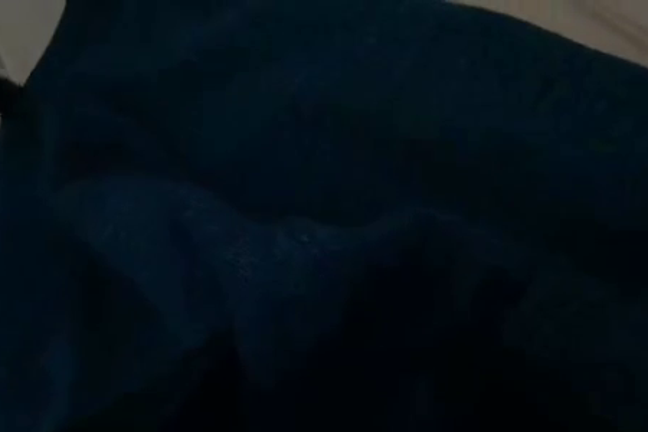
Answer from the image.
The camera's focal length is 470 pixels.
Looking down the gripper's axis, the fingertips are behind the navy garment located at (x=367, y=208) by 1.1 inches.
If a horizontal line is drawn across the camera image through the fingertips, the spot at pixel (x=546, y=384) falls below it.
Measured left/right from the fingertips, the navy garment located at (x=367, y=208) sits 0.3 inches to the right.
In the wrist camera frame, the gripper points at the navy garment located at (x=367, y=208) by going up.
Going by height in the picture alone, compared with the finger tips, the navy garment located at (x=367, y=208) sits higher.
